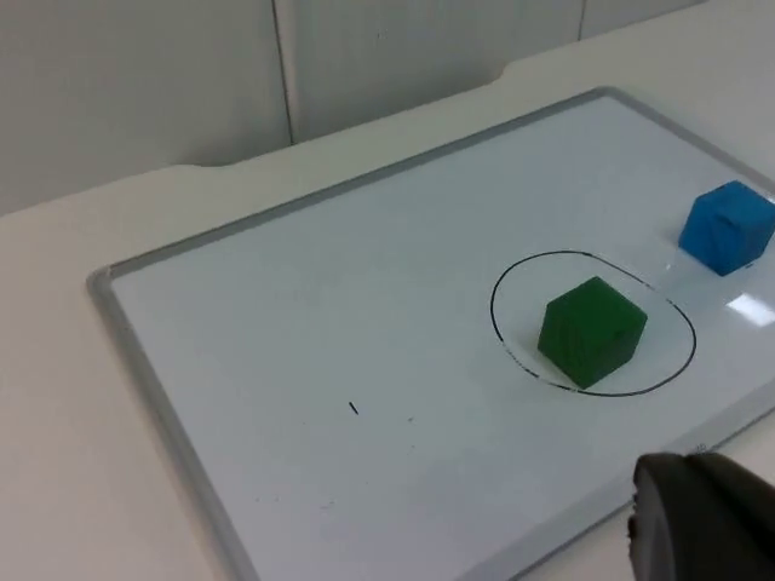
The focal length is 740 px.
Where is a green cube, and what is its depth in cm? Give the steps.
Pixel: (592, 332)
Edges: (557, 366), (622, 295)
Apparent size = √((622 - 557)² + (366 - 295)²) = 96 px
Actual size ≈ 6.7 cm
Distance = focal length · actual size / apparent size = 740 · 6.7 / 96 = 51.6 cm
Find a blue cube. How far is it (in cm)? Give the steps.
Pixel: (727, 229)
Edges: (704, 265), (752, 189)
Apparent size = √((752 - 704)² + (265 - 189)²) = 90 px
Actual size ≈ 7.1 cm
Distance = focal length · actual size / apparent size = 740 · 7.1 / 90 = 58.4 cm
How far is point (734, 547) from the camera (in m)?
0.087
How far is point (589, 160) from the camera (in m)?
0.741
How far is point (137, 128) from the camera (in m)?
0.710
